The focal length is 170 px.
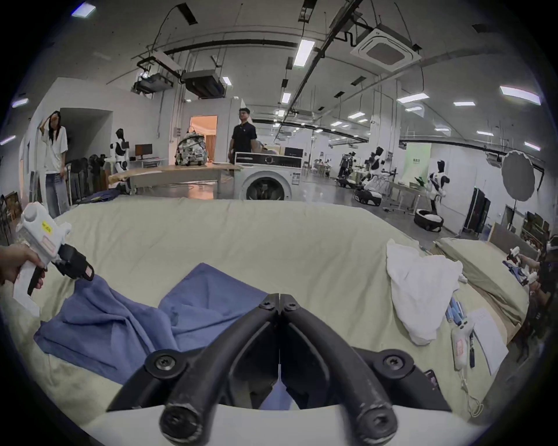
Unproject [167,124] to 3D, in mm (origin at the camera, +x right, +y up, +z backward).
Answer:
(-3949, 3507, -4279)

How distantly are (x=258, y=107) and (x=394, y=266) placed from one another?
9057mm

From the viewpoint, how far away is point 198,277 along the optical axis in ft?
1.024

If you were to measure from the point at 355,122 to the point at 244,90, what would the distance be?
5.773 meters

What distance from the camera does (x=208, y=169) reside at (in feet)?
3.440

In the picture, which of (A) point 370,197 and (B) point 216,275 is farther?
(A) point 370,197

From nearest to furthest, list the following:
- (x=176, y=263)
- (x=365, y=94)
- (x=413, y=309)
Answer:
1. (x=413, y=309)
2. (x=176, y=263)
3. (x=365, y=94)

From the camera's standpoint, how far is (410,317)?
0.219 m

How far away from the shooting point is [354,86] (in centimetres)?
564.4

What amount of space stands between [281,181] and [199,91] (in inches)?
215.89

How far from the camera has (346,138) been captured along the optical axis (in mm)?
6847

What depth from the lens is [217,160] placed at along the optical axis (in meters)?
5.737

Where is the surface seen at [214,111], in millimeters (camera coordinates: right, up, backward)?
(-2432, 4195, -5012)

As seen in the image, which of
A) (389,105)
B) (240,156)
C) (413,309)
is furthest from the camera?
(389,105)

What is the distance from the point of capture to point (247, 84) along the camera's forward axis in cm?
606.6

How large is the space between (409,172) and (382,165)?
1321 mm

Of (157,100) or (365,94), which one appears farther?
(365,94)

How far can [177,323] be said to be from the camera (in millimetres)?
212

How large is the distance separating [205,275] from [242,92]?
9108mm

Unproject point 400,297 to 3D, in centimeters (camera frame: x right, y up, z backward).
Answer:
(26.7, -16.3, -27.6)

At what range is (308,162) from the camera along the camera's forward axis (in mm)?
7425

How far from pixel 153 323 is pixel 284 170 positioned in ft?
4.501

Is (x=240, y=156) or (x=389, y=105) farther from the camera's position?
(x=389, y=105)
